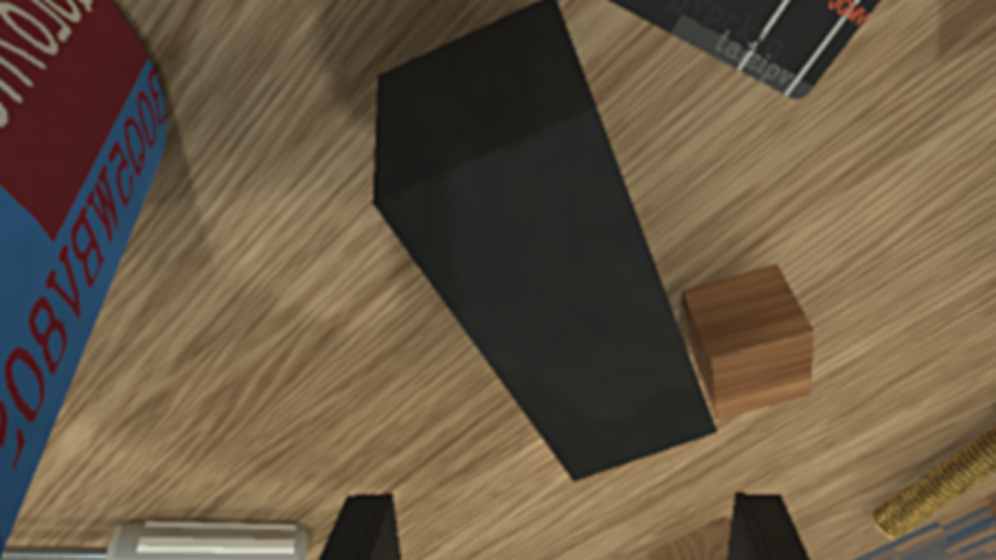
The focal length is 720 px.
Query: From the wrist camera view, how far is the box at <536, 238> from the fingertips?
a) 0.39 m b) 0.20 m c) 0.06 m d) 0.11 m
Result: c)
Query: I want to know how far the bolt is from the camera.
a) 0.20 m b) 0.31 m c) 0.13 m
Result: b)
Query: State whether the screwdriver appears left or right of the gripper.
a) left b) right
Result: a)
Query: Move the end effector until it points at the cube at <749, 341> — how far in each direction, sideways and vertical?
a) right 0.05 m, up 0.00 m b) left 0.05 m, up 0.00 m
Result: a)
